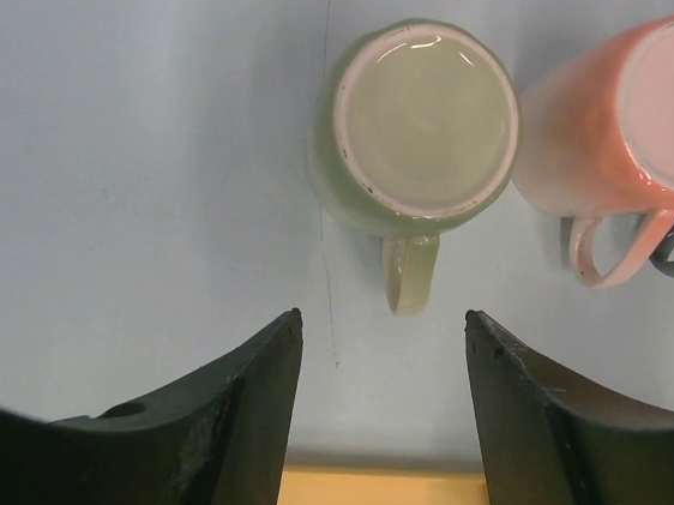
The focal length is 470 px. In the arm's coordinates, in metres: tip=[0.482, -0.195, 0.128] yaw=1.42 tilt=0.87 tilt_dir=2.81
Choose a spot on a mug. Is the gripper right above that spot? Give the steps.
Mug: pixel (416, 128)
Going straight down, the gripper lands at: (342, 290)
Offset right in the picture ≈ 0.018 m
Offset up in the picture ≈ 0.066 m
Picture right, in the arm's axes = (cos(yaw), sin(yaw)) = (cos(1.42), sin(1.42)) = (0.150, 0.989)
Picture up, in the arm's axes = (-sin(yaw), cos(yaw)) = (-0.989, 0.150)
Move = offset right * picture right + offset up * picture up = 0.018 * (0.150, 0.989) + 0.066 * (-0.989, 0.150) = (-0.063, 0.028) m
Target = tip + move = (0.482, -0.195) + (-0.063, 0.028) = (0.419, -0.167) m
Length of the move = sqrt((-0.063)^2 + 0.028^2) = 0.069 m
Lined up (within 0.02 m)? 0.069 >= 0.02, so no
